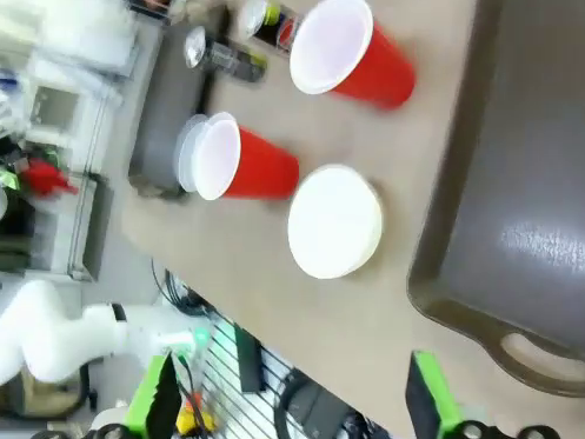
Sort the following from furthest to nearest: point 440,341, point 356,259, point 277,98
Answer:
1. point 277,98
2. point 356,259
3. point 440,341

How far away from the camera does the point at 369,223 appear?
413mm

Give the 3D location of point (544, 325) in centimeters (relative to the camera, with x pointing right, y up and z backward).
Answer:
(20.5, -8.3, -29.7)

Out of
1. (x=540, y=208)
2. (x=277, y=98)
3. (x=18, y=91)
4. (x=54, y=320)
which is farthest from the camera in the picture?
(x=18, y=91)

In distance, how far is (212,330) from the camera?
2.967 feet

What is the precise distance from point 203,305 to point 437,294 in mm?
650

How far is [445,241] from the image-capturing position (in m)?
0.377

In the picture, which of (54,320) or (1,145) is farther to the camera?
(54,320)

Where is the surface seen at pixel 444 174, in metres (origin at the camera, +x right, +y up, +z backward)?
(0.136, 0.041, -0.366)

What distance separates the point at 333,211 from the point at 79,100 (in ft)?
13.840

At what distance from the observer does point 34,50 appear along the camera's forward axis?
3.407 m

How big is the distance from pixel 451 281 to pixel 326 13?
28.7 centimetres

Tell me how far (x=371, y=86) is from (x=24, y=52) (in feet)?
13.985

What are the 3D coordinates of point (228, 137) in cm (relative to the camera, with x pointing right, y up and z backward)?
(-7.5, 9.9, -49.9)

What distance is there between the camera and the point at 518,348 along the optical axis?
1.017 feet

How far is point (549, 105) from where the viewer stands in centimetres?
31.6

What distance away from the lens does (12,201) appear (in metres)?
3.537

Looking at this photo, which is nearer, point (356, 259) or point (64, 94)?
point (356, 259)

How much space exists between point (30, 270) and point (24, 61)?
210.7cm

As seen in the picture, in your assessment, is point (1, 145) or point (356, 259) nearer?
point (356, 259)

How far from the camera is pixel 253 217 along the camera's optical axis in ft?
1.988

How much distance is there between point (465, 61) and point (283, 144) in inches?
11.24

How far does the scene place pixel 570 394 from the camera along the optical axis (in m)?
0.245
